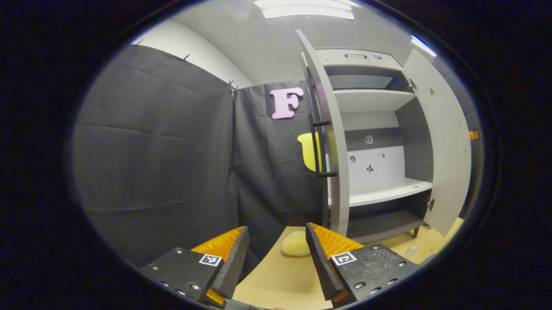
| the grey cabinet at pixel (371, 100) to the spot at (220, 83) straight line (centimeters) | 122 |
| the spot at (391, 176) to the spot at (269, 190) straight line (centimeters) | 84 |
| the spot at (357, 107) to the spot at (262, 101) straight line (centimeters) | 84 |
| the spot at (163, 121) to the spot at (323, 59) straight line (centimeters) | 88 |
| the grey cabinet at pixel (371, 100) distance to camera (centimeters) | 47 |
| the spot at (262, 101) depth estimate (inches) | 45 |
